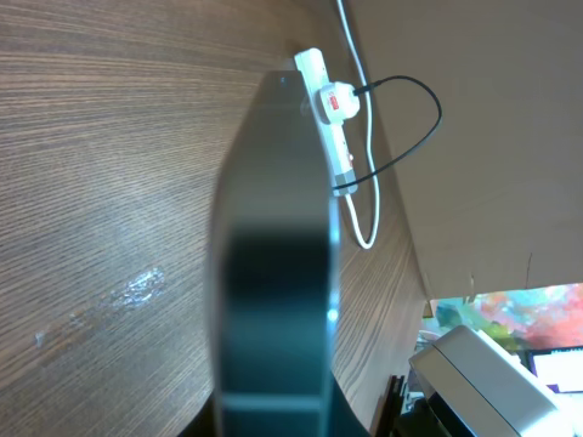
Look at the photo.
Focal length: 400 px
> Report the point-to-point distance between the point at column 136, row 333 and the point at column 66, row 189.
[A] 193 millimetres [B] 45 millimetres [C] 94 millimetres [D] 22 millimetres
[C] 94 millimetres
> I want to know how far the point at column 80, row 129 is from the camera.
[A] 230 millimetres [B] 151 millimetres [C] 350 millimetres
[A] 230 millimetres
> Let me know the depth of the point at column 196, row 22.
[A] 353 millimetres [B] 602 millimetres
[A] 353 millimetres
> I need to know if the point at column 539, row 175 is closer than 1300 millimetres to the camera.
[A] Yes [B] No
[A] Yes
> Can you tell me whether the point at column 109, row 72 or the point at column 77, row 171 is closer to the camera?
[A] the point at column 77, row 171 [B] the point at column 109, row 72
[A] the point at column 77, row 171
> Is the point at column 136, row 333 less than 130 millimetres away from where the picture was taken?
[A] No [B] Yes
[A] No
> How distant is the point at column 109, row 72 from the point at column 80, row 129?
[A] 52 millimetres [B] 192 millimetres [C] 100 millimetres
[A] 52 millimetres
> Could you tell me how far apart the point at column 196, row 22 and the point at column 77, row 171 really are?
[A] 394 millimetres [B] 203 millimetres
[B] 203 millimetres
